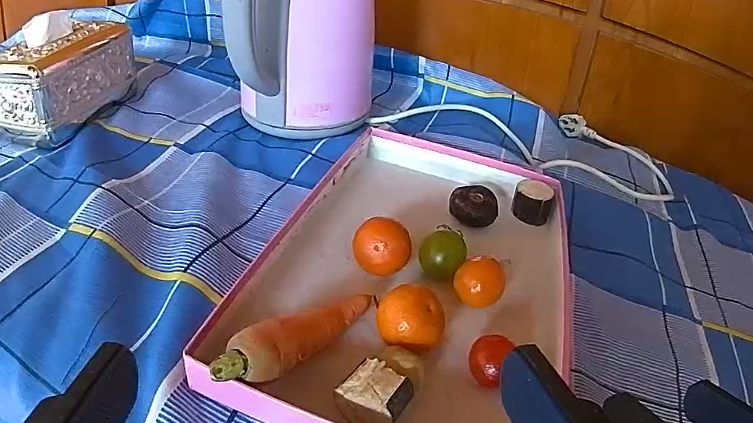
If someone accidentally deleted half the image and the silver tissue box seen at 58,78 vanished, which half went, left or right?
Left
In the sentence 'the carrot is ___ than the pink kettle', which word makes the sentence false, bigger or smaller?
Bigger
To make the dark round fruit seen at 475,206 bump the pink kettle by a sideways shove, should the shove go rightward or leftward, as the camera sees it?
Leftward
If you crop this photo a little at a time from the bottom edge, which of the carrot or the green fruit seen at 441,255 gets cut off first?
The carrot
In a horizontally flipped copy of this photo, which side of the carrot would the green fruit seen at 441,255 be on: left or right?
Left
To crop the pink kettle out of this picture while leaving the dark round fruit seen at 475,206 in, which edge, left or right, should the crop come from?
Left
